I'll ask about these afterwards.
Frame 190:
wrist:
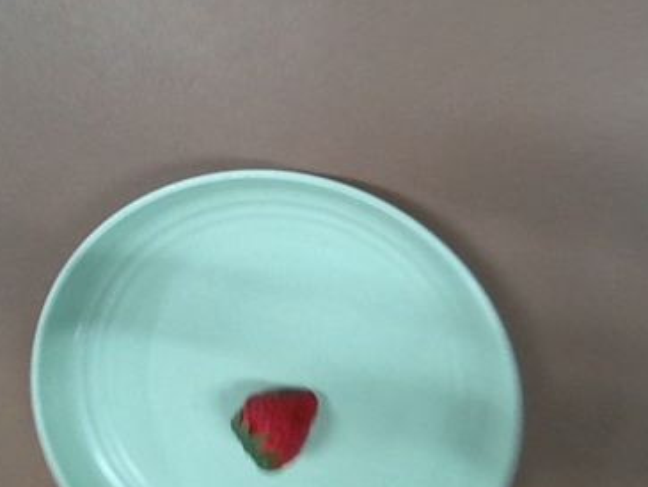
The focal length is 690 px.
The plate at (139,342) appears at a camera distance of 29.6 centimeters.
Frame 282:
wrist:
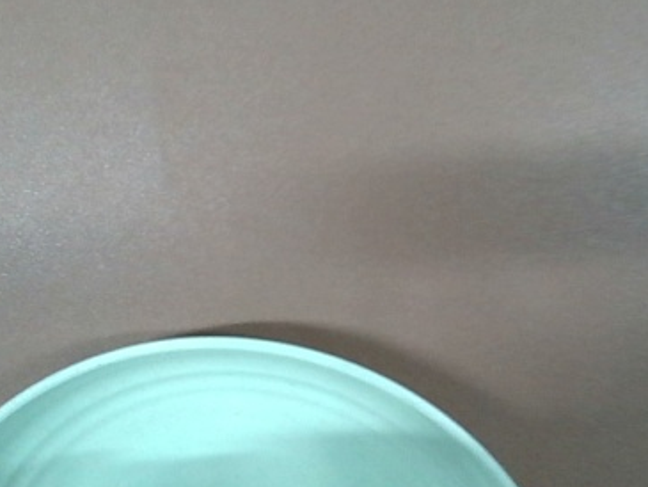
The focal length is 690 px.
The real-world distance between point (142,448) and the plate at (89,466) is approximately 1.8 centimeters.
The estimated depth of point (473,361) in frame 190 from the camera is 27.1 centimeters.
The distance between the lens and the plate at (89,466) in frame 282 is 20.4 centimeters.
